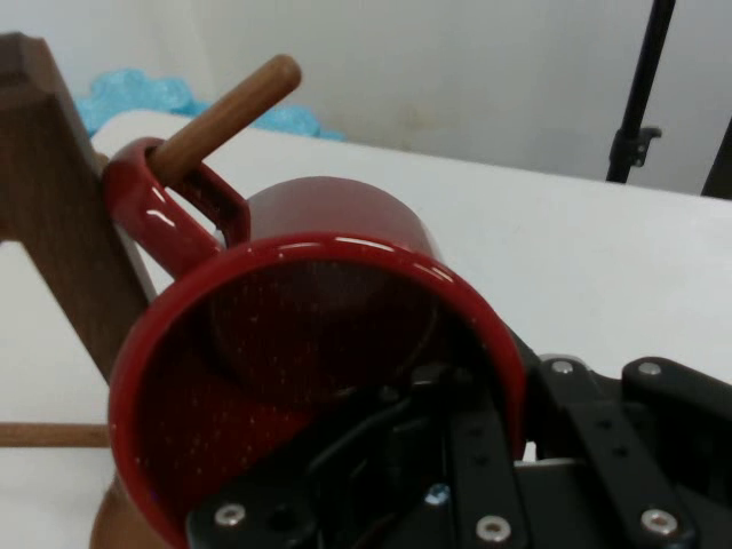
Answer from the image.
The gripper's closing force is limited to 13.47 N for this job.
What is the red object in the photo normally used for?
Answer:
Holding drinks
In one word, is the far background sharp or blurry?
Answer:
Blurry
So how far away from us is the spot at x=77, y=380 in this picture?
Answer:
Approx. 46.8 cm
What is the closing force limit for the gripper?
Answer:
13.47 N
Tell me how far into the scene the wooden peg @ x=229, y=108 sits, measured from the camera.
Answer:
Approx. 17.4 cm
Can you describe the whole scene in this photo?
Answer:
A black robot gripper is at a shiny red mug whose handle hangs on a peg of a brown wooden stand. The stand is on a white table. Behind it are a pale wall, some light blue material and a black pole.
